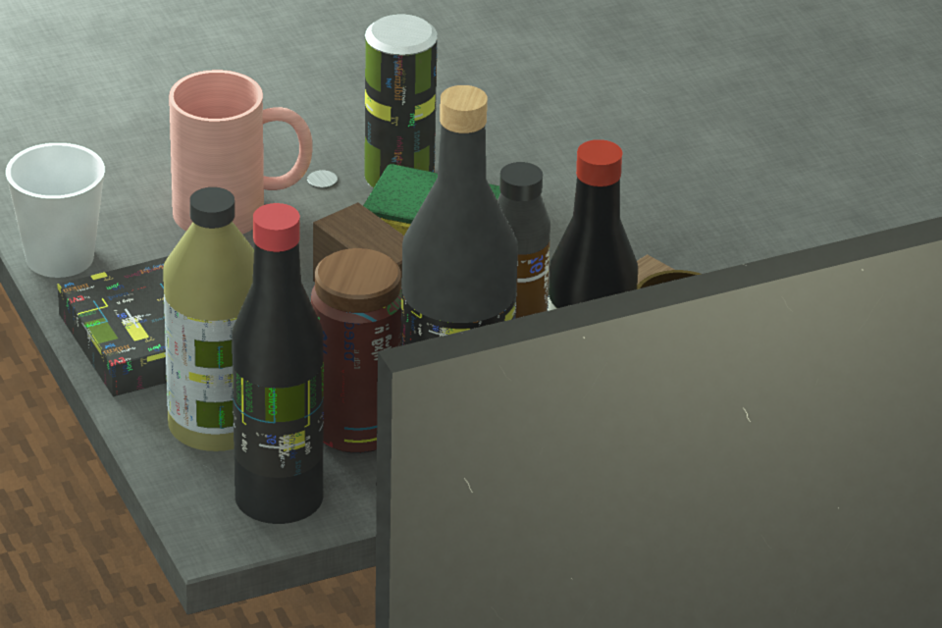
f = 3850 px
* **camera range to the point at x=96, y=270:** 2.82 m
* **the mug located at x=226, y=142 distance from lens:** 2.81 m
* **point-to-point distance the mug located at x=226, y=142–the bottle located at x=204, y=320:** 0.26 m
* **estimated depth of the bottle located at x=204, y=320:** 2.59 m
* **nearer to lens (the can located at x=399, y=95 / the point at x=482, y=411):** the point at x=482, y=411
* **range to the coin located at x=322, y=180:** 2.92 m
